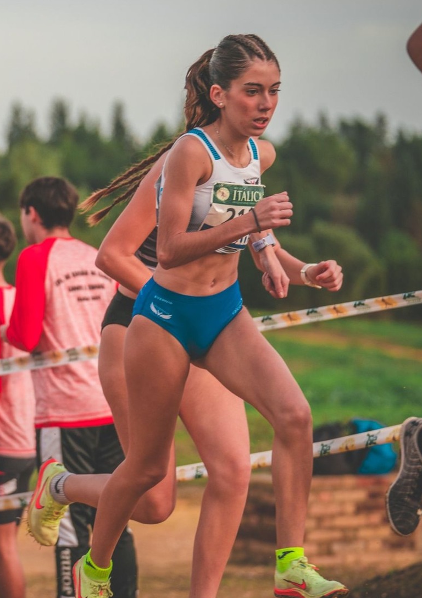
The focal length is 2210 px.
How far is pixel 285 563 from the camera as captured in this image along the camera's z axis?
716 cm

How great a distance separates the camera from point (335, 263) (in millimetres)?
7957

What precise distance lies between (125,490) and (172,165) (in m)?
1.21

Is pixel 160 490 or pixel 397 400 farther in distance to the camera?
pixel 397 400

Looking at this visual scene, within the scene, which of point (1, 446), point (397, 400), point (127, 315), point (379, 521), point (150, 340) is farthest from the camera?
point (397, 400)

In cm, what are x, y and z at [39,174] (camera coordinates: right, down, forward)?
(-609, -442, 7829)

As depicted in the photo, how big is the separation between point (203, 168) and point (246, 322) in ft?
1.96

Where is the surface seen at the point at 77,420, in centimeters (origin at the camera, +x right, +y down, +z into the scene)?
(-64, 58, 1050)

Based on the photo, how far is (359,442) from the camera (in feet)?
32.1

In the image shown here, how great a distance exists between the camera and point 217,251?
747cm

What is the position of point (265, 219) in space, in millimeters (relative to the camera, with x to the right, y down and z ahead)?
(167, -242, 6733)

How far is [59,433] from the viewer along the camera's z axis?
10.4 metres

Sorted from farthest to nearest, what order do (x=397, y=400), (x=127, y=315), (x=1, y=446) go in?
(x=397, y=400)
(x=1, y=446)
(x=127, y=315)

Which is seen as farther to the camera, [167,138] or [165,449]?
[167,138]

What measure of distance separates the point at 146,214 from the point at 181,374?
44.6 inches

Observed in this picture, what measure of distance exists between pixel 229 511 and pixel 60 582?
2.65 meters

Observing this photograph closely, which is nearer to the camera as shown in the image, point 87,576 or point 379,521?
point 87,576

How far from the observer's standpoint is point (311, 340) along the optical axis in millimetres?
77727

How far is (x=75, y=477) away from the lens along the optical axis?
28.4 feet

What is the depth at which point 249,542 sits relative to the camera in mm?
18785

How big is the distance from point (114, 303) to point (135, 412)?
58.9 inches

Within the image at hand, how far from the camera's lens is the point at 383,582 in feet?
42.3

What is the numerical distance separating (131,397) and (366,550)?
10.6 metres
